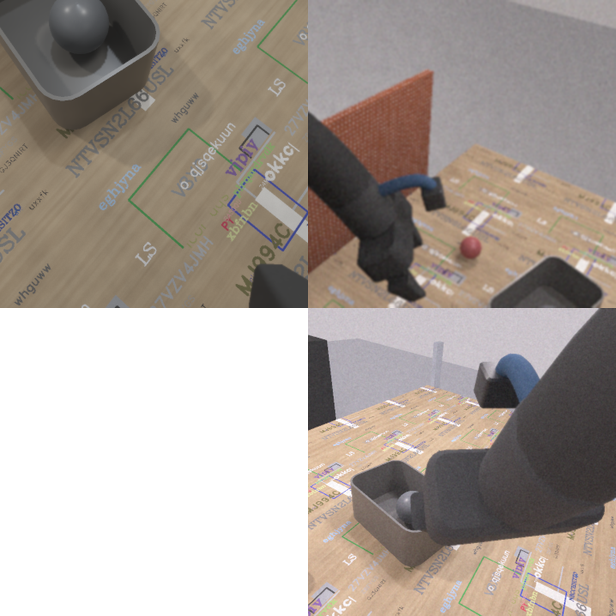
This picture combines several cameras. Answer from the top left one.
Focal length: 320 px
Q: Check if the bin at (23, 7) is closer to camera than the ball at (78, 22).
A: nope
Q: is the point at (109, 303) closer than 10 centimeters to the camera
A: nope
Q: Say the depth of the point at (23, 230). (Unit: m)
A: 0.275 meters
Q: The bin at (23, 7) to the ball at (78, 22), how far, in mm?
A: 99 millimeters
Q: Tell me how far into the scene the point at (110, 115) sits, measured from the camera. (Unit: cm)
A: 30.9 centimeters
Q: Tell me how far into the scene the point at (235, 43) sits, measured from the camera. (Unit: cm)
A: 34.7 centimeters
